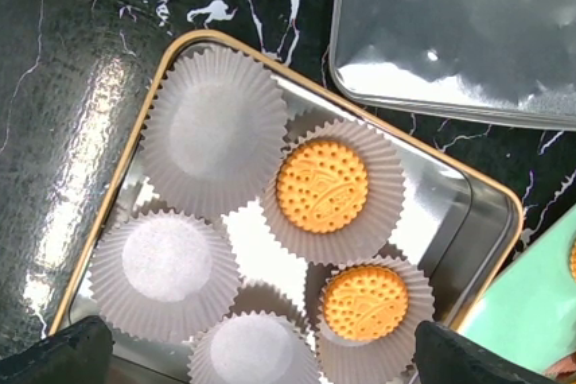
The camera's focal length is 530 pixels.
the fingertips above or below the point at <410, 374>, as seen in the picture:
Above.
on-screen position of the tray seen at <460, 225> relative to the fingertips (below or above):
Above.
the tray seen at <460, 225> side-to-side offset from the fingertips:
0.109m to the right.
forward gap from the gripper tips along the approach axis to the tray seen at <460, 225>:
0.130m.
